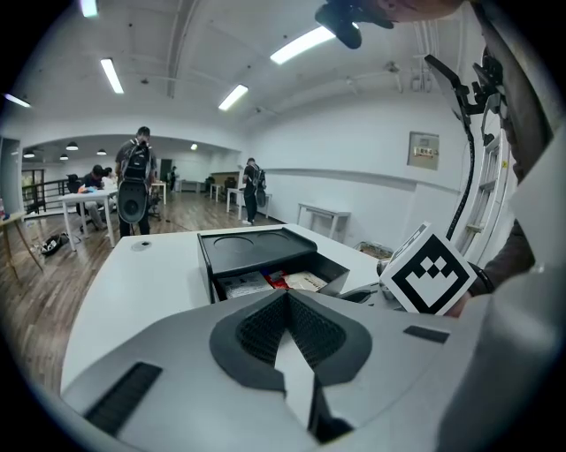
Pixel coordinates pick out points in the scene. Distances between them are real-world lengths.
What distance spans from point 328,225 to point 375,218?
0.847 meters

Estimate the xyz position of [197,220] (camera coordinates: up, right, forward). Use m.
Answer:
(0.098, -1.995, 2.772)

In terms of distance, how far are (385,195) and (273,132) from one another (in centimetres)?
318.9

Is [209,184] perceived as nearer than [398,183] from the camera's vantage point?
No

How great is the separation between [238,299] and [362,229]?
7.847ft

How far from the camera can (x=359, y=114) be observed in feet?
5.746

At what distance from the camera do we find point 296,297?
9.1cm

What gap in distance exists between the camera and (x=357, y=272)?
0.366 m

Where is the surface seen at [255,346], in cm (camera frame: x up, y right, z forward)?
(-7.5, -1.8, 6.4)

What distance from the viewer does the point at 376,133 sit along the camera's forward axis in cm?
165.1

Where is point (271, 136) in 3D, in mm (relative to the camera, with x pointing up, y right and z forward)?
(2476, -346, 3344)

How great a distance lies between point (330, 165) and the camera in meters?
2.333

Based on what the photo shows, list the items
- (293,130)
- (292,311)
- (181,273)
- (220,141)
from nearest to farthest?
1. (292,311)
2. (181,273)
3. (293,130)
4. (220,141)

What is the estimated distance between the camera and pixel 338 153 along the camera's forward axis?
218.0 centimetres

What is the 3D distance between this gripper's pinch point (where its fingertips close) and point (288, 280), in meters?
0.154

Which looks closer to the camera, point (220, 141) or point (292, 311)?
point (292, 311)

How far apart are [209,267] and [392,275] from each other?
0.209 m

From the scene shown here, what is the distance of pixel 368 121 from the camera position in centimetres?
168.4

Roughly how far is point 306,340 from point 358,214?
93.52 inches

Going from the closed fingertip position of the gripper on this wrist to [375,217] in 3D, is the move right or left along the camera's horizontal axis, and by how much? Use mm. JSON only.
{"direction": "right", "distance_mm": 1444}

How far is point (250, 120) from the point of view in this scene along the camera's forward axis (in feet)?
11.848

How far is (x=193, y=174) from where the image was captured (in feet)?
14.974

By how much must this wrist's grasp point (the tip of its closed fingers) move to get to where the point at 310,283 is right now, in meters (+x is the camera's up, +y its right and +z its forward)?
(-0.066, 0.045, 0.142)

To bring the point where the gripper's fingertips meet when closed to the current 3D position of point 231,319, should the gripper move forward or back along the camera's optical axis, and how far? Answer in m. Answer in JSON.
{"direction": "back", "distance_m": 0.049}

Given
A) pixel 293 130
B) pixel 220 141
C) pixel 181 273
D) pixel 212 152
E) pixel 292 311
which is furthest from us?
pixel 212 152

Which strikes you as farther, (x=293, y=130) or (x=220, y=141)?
(x=220, y=141)

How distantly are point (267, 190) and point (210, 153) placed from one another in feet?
10.569
